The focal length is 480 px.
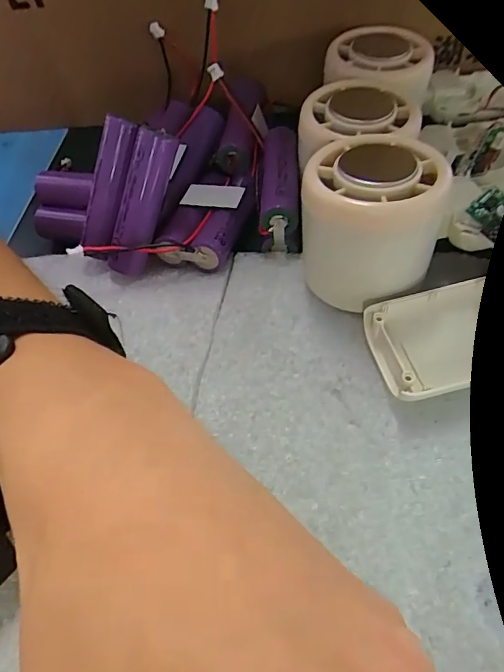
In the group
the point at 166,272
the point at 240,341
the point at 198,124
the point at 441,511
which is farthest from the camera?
the point at 198,124

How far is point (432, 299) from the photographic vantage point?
0.196m

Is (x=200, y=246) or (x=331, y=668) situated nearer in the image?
(x=331, y=668)

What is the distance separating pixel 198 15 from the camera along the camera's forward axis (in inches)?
9.68

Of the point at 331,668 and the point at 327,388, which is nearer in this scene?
the point at 331,668

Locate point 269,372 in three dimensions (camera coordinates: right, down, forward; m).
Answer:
(0.007, 0.015, 0.198)

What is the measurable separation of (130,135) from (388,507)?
183 mm

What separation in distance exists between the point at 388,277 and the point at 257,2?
0.497 ft

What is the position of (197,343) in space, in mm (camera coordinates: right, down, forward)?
(-24, 3, 209)

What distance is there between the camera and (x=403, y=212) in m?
0.170

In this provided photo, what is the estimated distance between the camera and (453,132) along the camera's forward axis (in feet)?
0.847

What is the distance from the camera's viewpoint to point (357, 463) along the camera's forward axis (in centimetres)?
17.3

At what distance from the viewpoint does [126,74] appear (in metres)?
0.294

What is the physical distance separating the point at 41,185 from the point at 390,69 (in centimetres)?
19.3

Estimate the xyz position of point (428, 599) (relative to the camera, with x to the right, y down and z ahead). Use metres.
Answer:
(0.054, 0.081, 0.148)

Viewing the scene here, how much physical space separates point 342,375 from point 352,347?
0.56 inches

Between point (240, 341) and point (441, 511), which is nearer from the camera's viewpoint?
point (441, 511)

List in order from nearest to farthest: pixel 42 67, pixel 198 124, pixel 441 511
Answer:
pixel 441 511
pixel 198 124
pixel 42 67

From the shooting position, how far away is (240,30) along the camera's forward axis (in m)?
0.264

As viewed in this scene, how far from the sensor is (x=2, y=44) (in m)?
0.289

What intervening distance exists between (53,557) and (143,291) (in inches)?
5.95

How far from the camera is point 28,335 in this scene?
5.45 inches
